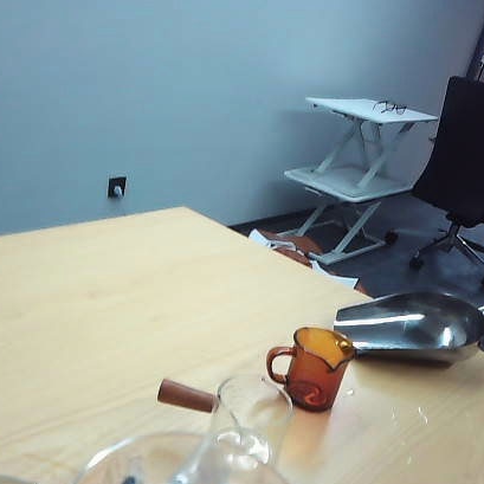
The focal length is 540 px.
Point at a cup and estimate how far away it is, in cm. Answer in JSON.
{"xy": [322, 354], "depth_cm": 49.3}
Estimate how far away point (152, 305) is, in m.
0.632
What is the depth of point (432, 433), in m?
0.508
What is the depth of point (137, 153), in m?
2.242
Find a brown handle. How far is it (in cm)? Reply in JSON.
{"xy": [174, 393], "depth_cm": 42.6}
